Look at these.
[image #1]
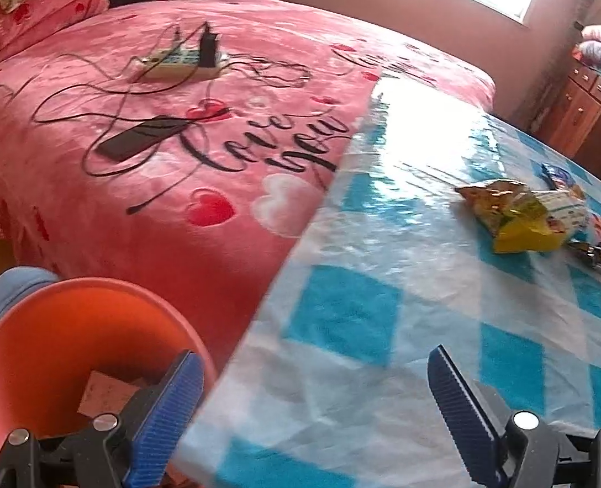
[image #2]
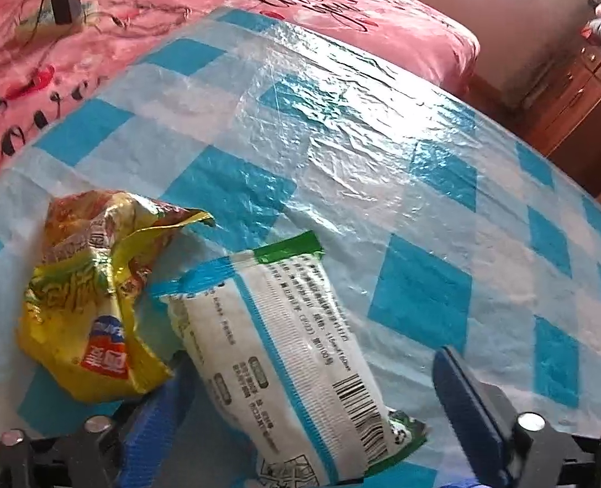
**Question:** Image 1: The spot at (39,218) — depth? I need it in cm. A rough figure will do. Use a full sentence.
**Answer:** The scene depth at the spot at (39,218) is 39 cm.

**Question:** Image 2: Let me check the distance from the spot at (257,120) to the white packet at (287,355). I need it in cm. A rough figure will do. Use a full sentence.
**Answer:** Measured in 3D, the distance from the spot at (257,120) to the white packet at (287,355) is 16 cm.

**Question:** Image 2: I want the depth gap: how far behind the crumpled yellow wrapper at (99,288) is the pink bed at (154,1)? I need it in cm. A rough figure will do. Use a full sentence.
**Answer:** The offset in depth of the pink bed at (154,1) relative to the crumpled yellow wrapper at (99,288) is 42 cm.

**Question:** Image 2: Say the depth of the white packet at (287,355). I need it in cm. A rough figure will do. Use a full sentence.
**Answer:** The image puts the white packet at (287,355) at a depth of 9 cm.

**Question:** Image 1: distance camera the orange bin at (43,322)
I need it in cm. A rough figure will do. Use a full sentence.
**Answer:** The camera is separated from the orange bin at (43,322) by 22 cm.

